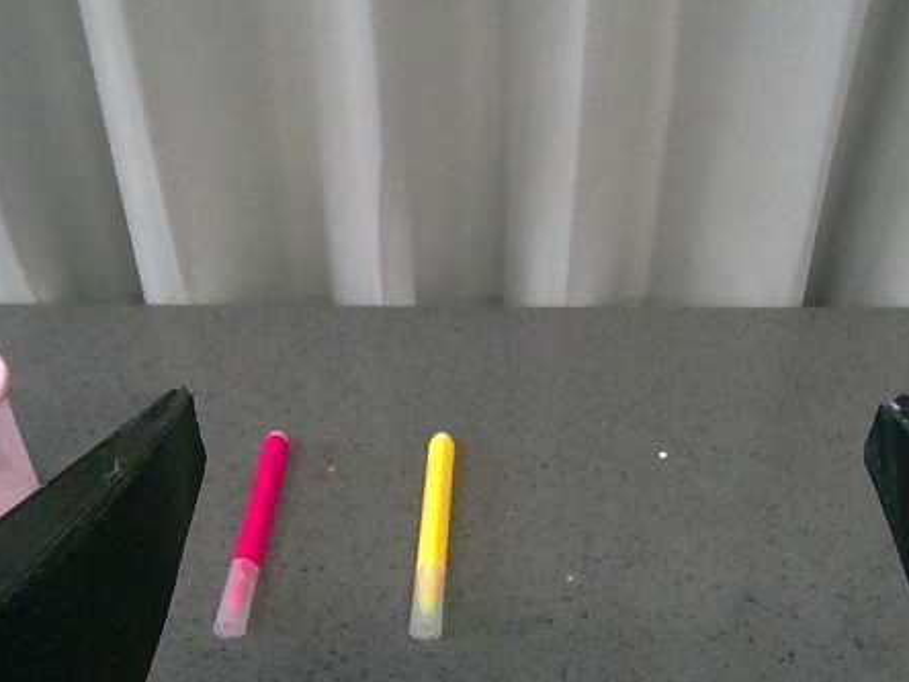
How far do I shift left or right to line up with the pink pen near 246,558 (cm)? 11.8 centimeters left to line up with the pink pen near 246,558.
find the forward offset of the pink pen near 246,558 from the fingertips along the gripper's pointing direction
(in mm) 207 millimeters along the approach axis.
